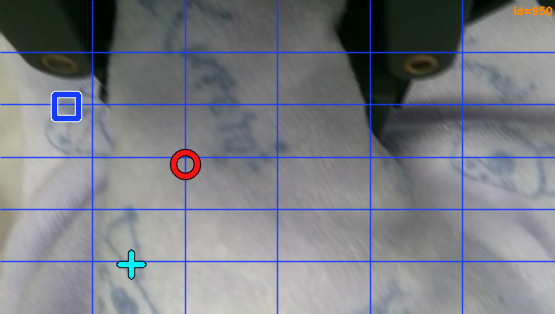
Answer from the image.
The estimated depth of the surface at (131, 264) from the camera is 6.7 cm.
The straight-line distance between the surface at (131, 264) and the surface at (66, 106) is 6.2 cm.
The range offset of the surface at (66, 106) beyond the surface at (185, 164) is 4.7 cm.
